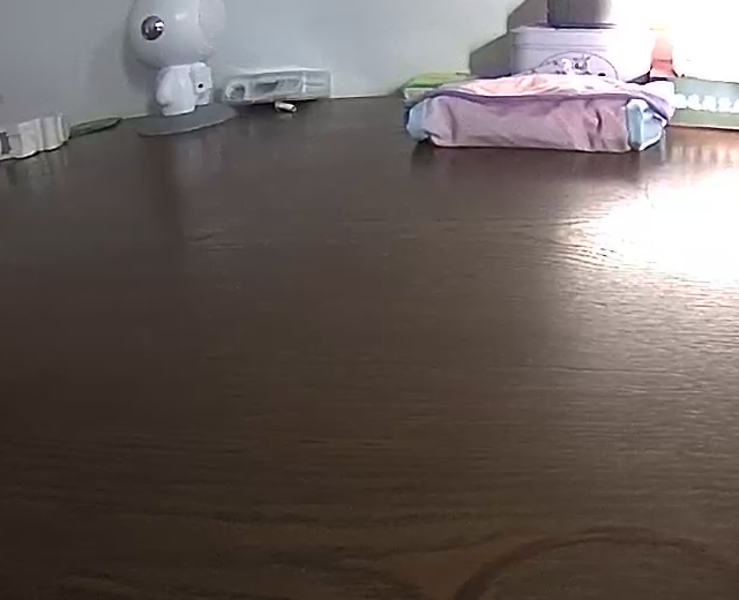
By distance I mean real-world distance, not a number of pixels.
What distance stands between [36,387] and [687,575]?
0.24 m

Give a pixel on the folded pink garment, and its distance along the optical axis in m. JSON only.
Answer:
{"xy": [542, 115], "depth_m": 0.520}

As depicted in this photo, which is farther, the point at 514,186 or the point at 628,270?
the point at 514,186

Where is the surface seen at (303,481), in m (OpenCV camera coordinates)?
(-0.018, 0.048, 0.230)

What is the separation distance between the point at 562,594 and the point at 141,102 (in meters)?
0.77

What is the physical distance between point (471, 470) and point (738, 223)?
0.23m

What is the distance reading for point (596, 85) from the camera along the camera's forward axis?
53.0 centimetres

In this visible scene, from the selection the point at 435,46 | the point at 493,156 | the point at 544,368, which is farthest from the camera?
the point at 435,46

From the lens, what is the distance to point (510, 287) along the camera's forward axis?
0.33 metres

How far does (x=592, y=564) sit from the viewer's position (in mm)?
184

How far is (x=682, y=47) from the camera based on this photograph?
640 millimetres

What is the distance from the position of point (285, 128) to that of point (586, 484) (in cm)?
50.1

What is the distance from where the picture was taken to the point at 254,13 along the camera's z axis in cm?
76.5

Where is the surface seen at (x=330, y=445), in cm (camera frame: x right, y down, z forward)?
(-1.1, 4.1, 24.4)

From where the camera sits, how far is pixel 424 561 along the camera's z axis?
0.635ft

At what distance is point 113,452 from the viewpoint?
25.7 cm

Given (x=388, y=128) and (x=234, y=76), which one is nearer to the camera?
(x=388, y=128)

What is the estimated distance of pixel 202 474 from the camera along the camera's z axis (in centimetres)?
23.9
